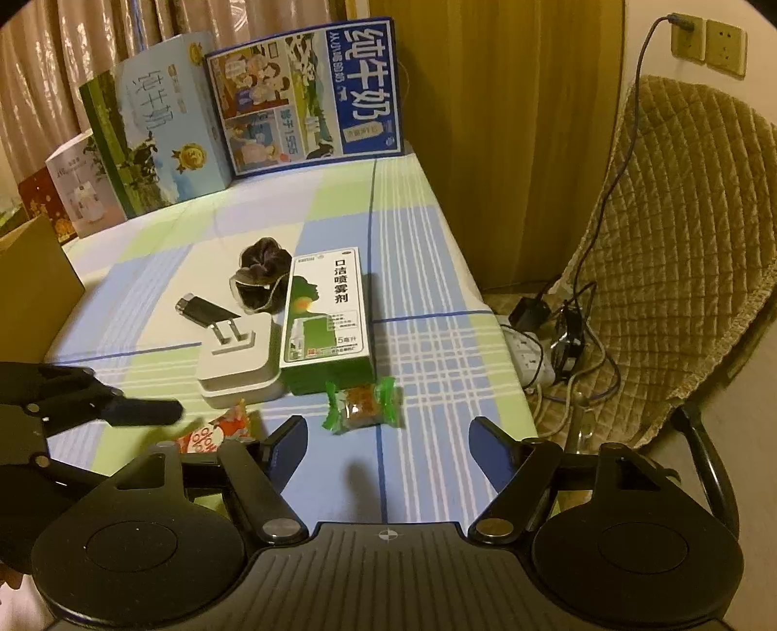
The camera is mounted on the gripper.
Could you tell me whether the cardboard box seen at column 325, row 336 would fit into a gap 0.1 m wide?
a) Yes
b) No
a
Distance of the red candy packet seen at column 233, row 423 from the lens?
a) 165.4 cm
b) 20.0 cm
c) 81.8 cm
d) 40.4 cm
b
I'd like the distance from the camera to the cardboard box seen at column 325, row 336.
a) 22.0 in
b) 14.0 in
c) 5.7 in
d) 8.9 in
d
